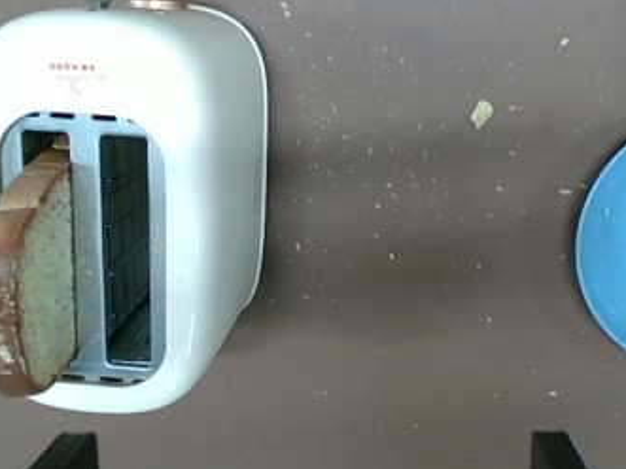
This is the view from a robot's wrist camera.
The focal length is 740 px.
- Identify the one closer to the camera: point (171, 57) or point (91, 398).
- Looks like point (171, 57).
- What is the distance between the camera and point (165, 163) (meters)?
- About 0.378 m from the camera.
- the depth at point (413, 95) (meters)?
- I'd estimate 0.512 m.
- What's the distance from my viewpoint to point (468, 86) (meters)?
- Depth: 0.505 m.
